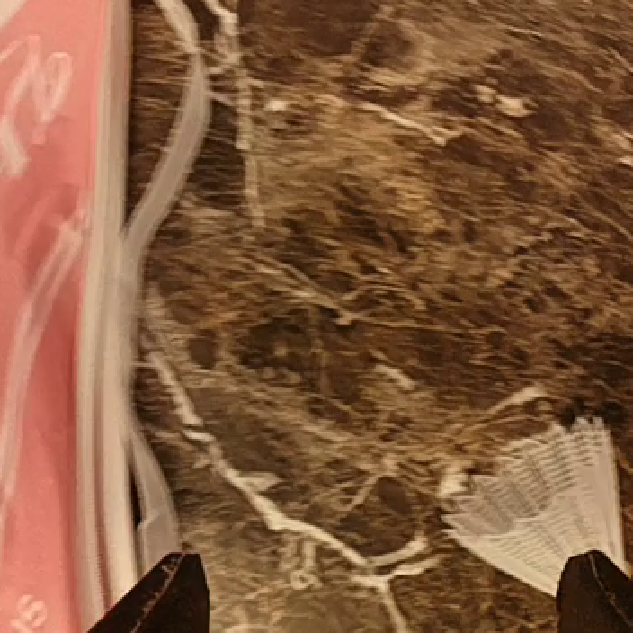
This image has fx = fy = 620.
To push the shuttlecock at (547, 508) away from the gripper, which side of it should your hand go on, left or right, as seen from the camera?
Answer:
left
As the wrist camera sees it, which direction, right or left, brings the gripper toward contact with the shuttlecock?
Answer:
right
